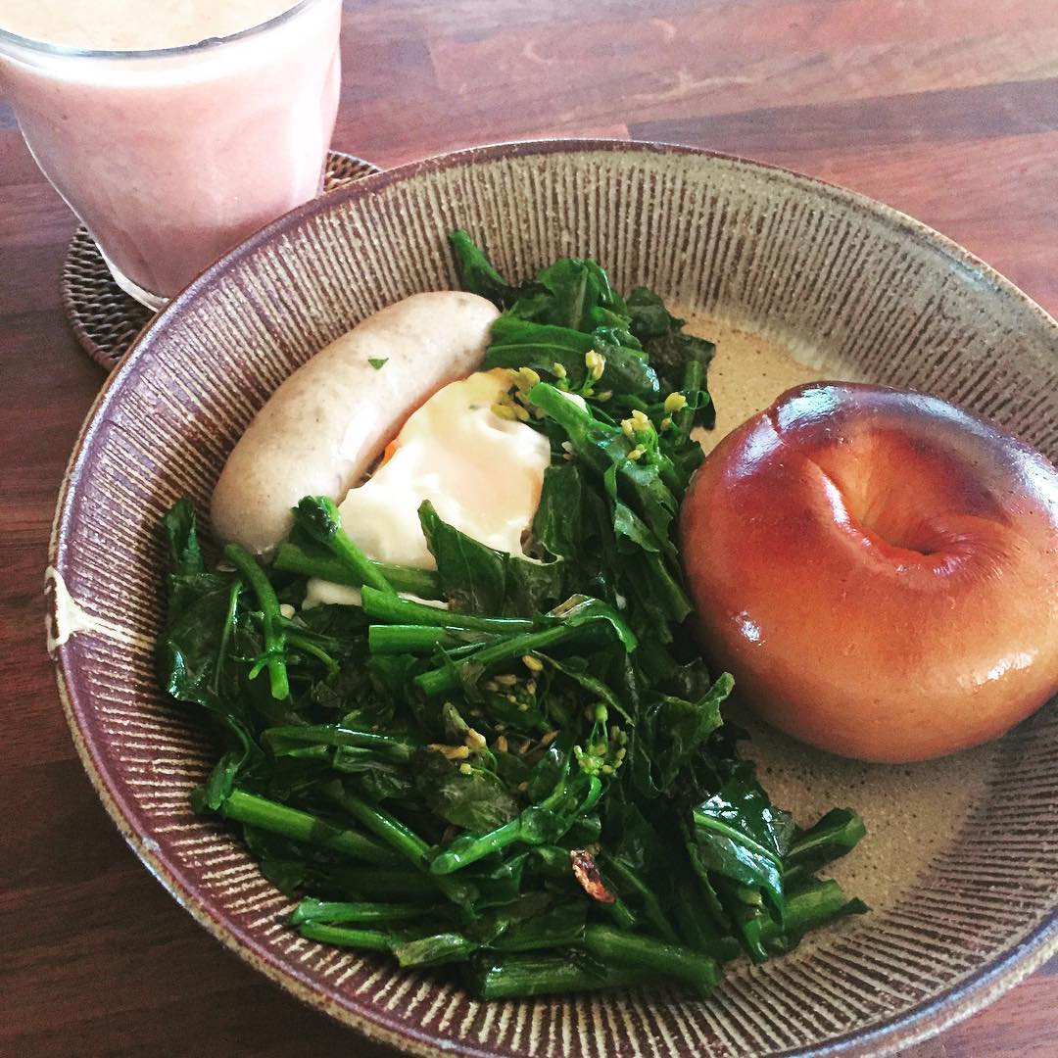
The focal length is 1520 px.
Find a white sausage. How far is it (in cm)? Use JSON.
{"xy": [344, 411], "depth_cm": 38.4}
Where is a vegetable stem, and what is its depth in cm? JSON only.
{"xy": [302, 828], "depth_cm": 33.7}
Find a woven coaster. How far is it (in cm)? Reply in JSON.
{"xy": [116, 306], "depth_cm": 45.1}
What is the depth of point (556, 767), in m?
0.34
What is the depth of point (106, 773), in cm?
32.0
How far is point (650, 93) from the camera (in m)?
0.53
